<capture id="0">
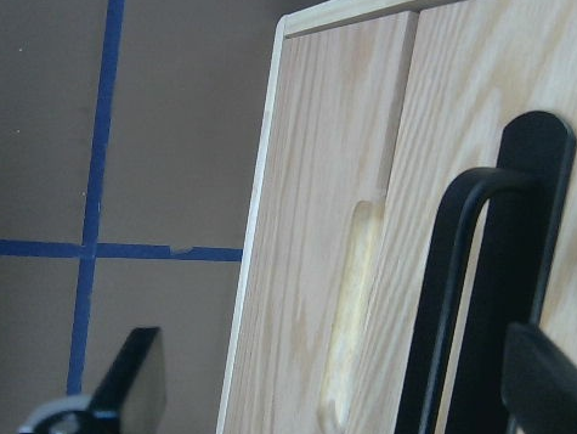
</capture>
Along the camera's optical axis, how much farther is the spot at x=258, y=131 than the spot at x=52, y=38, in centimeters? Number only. 6.6
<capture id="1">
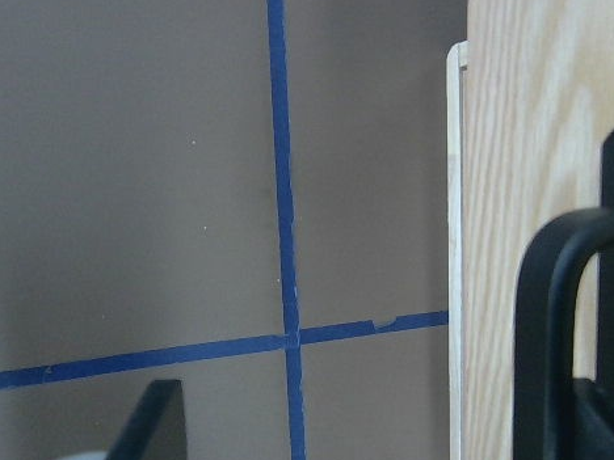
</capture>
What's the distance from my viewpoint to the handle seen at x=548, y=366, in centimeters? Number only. 13.4
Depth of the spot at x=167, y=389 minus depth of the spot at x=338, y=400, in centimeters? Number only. -25.7
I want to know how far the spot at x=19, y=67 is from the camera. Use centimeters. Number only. 32.3
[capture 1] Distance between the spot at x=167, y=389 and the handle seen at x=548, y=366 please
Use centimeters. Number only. 8.5
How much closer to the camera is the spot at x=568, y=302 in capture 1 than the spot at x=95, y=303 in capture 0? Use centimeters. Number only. 25.4
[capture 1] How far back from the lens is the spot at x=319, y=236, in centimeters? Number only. 37.8
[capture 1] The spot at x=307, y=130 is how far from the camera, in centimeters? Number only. 36.8
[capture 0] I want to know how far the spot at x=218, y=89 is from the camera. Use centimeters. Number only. 39.3
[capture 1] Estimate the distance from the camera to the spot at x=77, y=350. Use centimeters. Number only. 34.6
